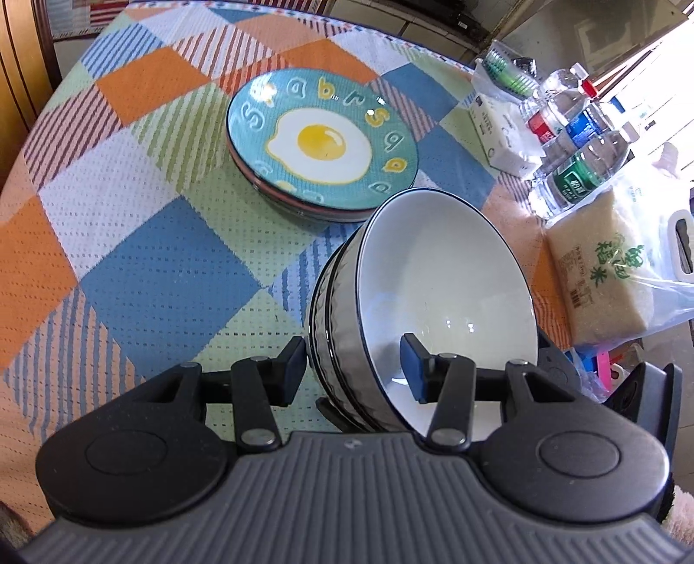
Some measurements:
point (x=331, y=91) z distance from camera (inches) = 13.4
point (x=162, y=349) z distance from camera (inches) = 8.3
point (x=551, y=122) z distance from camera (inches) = 17.0
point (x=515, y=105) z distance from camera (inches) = 19.0
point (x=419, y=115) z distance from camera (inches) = 17.5
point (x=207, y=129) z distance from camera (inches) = 11.7
